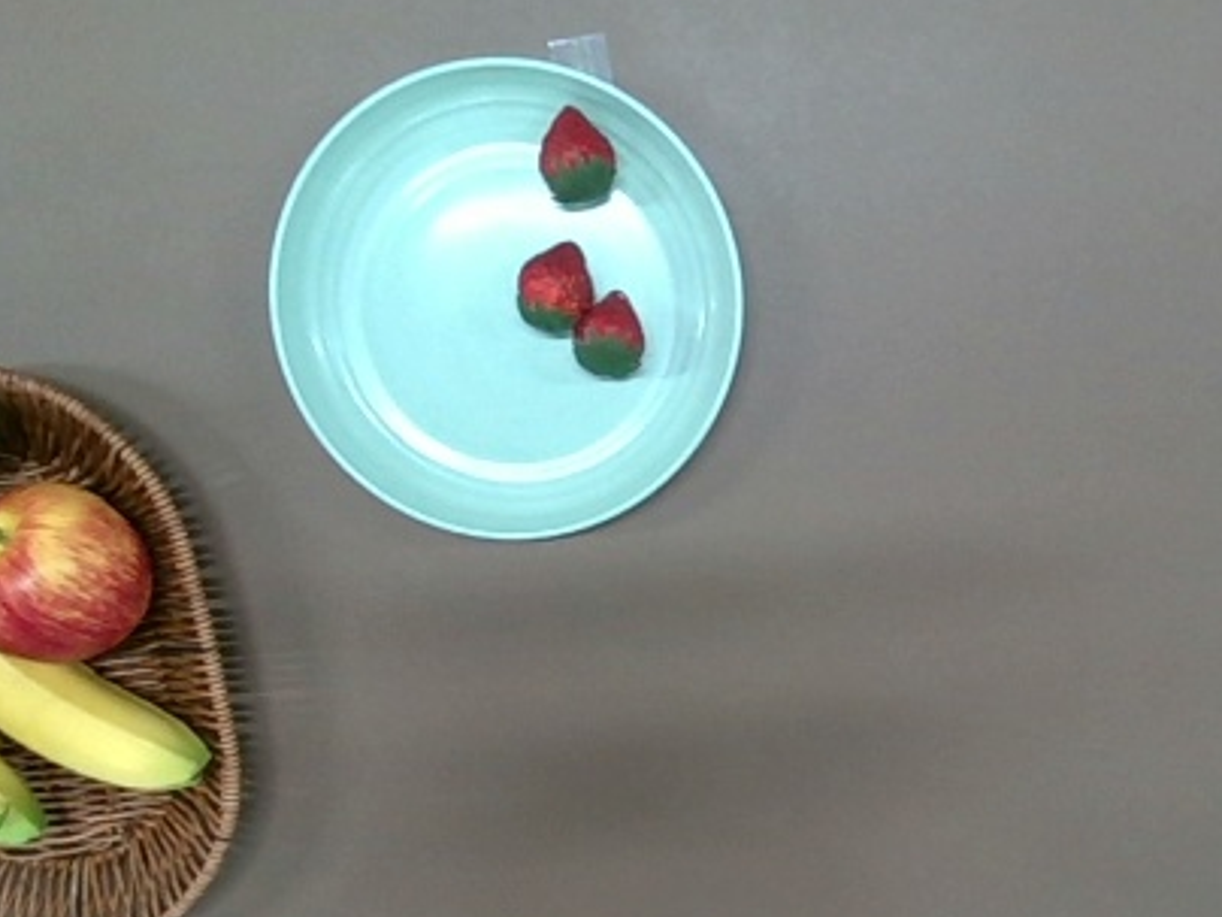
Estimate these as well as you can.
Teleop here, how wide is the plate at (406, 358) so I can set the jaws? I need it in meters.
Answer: 0.199 m.
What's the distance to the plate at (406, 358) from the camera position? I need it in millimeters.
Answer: 514 mm.
